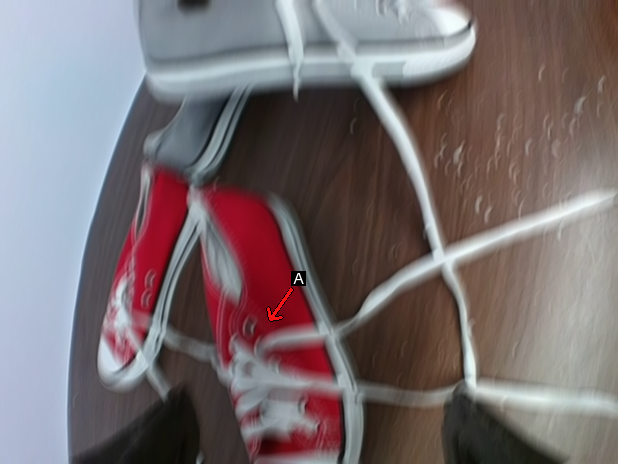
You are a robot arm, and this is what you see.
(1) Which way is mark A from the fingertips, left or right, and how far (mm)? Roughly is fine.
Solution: Left by 34 mm
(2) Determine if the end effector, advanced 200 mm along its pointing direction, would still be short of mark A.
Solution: No
